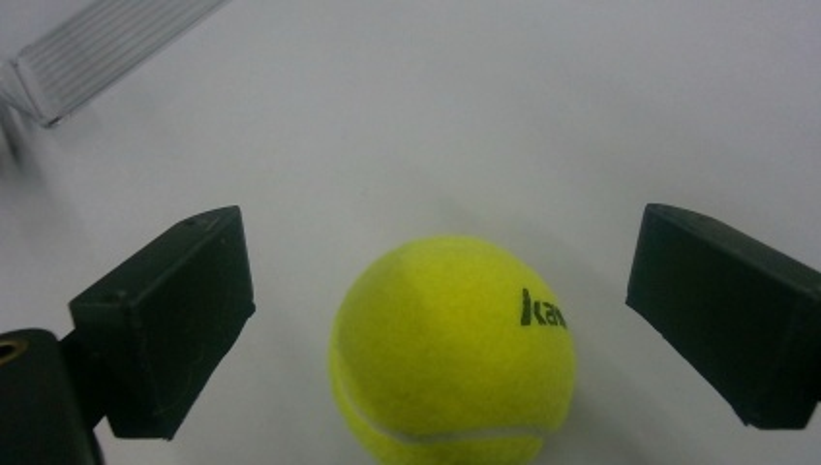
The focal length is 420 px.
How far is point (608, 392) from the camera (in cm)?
13.6
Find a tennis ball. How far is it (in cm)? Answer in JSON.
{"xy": [452, 363], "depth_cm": 8.7}
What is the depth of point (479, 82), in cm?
20.3
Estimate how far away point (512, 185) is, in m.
0.176
